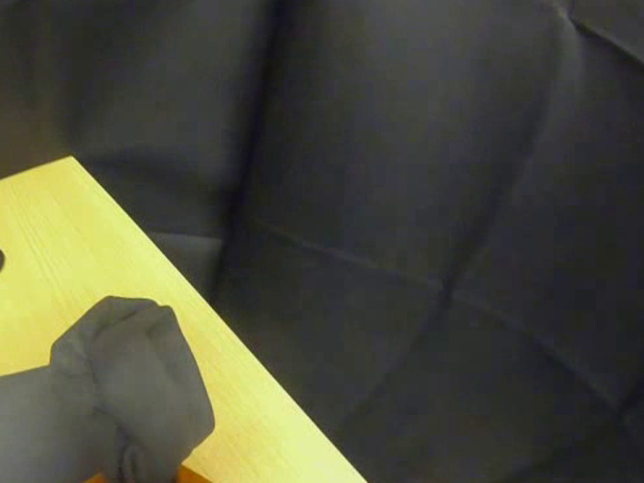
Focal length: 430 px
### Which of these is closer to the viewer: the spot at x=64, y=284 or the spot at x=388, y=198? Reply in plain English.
Pretty sure it's the spot at x=64, y=284.

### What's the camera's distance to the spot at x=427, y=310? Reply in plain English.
16.8 in from the camera.

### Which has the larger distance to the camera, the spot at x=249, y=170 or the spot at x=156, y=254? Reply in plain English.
The spot at x=249, y=170 is further away.

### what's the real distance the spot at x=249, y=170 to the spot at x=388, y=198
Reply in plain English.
Best guess: 6.4 in.

